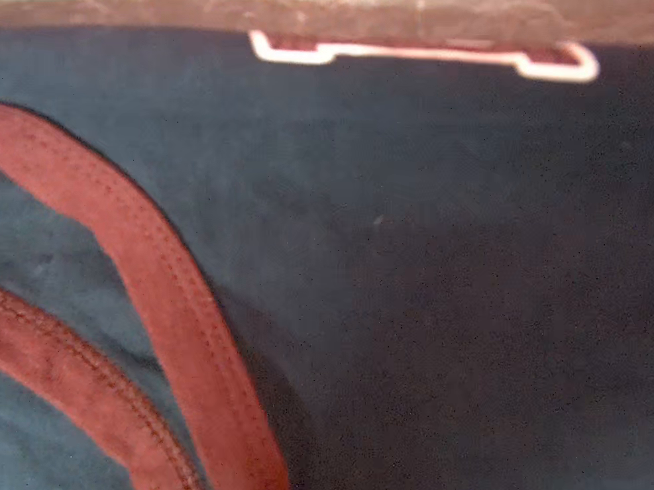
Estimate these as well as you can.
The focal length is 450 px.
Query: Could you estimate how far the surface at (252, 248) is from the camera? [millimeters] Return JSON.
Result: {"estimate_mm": 102}
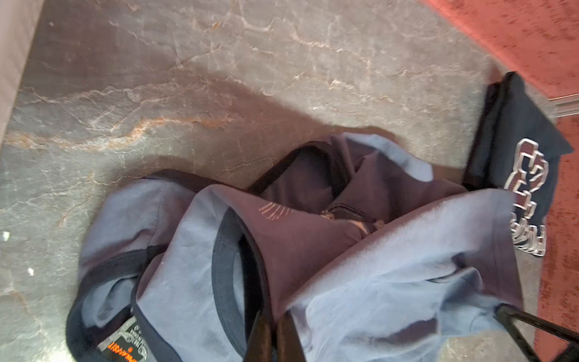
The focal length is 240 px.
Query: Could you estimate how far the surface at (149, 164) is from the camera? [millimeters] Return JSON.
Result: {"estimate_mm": 201}
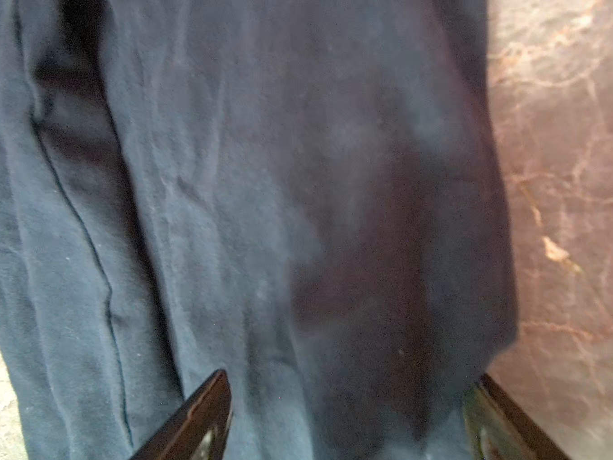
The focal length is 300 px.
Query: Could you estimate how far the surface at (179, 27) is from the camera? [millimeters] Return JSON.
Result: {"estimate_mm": 104}
